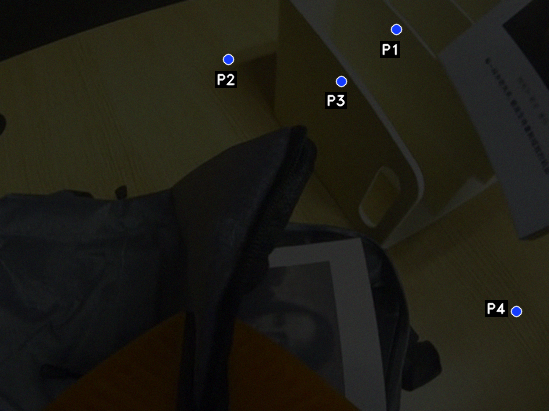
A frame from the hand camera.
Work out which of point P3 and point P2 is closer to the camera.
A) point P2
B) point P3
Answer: B) point P3
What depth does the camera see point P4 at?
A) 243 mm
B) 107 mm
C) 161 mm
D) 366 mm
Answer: D) 366 mm
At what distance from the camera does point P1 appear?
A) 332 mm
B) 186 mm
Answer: A) 332 mm
